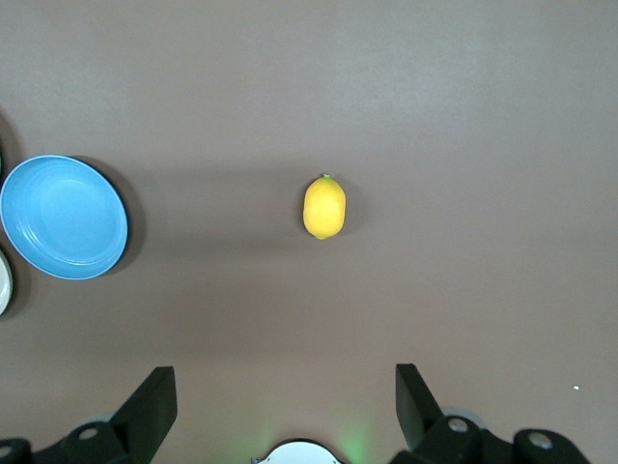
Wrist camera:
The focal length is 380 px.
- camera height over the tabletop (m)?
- 0.562m.
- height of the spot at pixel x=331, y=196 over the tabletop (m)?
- 0.056m.
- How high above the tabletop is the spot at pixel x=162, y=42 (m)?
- 0.000m.
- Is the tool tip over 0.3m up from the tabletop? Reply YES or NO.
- YES.
